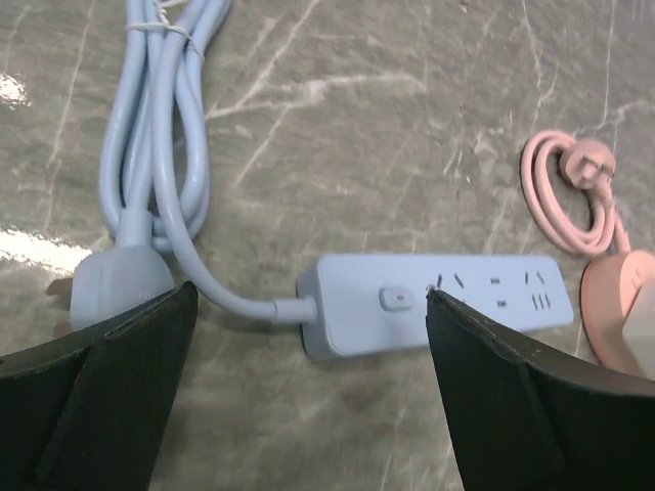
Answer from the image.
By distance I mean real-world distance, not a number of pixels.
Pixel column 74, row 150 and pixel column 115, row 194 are 0.03 m apart.
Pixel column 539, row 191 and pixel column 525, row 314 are 0.12 m apart.
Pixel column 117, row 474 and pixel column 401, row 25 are 0.30 m apart.
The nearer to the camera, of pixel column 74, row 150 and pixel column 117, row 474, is pixel column 117, row 474.
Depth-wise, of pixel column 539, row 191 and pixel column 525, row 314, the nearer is pixel column 525, row 314.
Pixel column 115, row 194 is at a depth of 0.14 m.
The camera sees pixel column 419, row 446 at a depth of 0.20 m.
